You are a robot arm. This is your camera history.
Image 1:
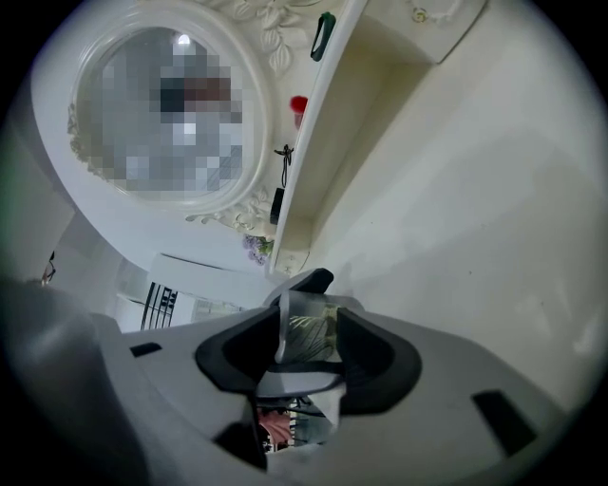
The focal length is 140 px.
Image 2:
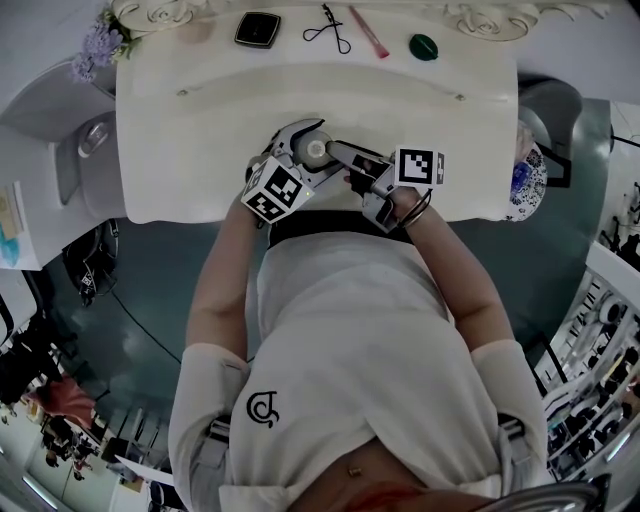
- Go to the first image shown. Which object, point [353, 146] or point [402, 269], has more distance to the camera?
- Point [353, 146].
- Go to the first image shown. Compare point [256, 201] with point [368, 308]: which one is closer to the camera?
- Point [368, 308].
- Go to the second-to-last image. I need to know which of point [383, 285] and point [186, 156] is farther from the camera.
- Point [186, 156].
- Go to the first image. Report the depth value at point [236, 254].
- 28.9 in.
